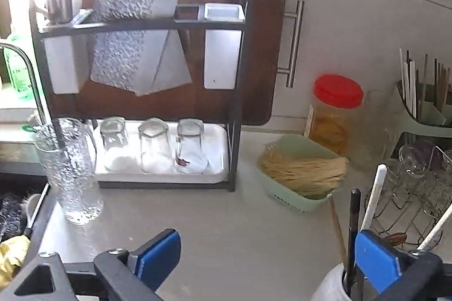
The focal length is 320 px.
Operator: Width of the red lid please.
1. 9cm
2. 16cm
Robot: 1
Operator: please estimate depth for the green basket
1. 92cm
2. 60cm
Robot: 2
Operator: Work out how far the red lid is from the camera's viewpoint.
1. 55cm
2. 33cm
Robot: 1
